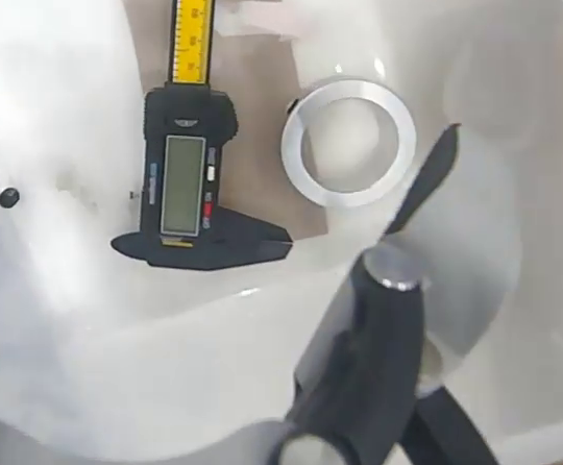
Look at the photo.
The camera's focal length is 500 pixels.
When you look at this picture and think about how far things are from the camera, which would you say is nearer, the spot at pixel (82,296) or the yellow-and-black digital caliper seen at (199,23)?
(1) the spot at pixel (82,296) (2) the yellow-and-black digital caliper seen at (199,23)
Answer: 2
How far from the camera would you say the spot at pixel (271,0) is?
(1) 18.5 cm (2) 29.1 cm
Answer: 1
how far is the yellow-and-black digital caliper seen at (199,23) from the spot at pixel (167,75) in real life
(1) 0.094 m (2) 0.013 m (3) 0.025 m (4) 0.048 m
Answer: 3
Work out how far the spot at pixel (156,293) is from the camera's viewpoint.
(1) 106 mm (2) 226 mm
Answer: 2
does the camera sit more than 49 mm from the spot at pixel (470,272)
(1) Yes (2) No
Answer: 1
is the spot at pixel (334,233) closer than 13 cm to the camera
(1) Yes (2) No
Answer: 2
